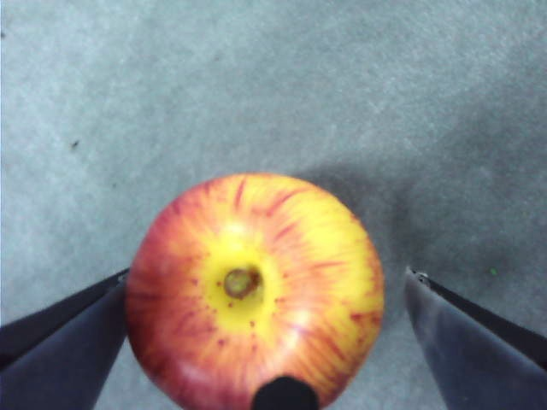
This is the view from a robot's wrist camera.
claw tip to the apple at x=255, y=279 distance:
0.045 metres.
